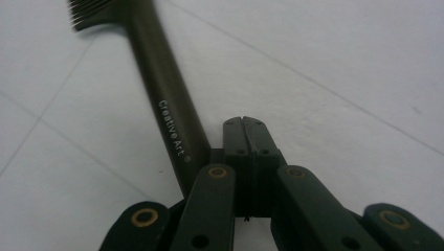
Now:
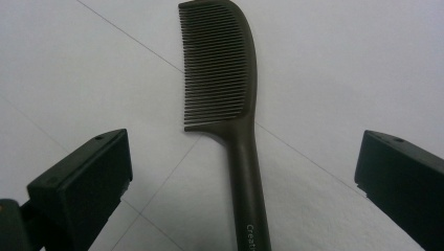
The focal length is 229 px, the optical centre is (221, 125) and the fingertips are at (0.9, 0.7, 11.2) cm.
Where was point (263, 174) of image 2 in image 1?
[181, 55]
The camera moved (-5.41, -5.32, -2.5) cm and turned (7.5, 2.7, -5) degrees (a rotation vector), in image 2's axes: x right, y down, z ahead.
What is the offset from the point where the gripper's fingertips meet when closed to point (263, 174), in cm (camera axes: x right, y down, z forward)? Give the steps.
Match in image 1: (181, 55)
Lens distortion: small
Without the rotation = (181, 55) rotated by (-7.5, -2.7, 5) degrees = (176, 83)
Shift in y = 83 − 174 = -91 px
Pixels from centre = 83 − 125 = -42 px
Depth = (focal length × move down − pixels from centre × move ahead) ÷ shift = (229 × (-5.32) − (-42) × (-2.5)) ÷ (-91) = (-1218.28 − 105) ÷ (-91) = -1323.28 ÷ (-91) = 14.5 cm
Right of the camera = (x − centre x) × depth ÷ focal length = (263 − 221) × 14.5 ÷ 229 = 2.7 cm
Down from the camera = (y − centre y) × depth ÷ focal length = (174 − 125) × 14.5 ÷ 229 = 3.1 cm
Offset = (right, down, depth) − fingertips = (2.7, 3.1, 14.5) − (0.9, 0.7, 11.2) = (1.8, 2.4, 3.3) cm
Would closing now pinch that exact spot? no
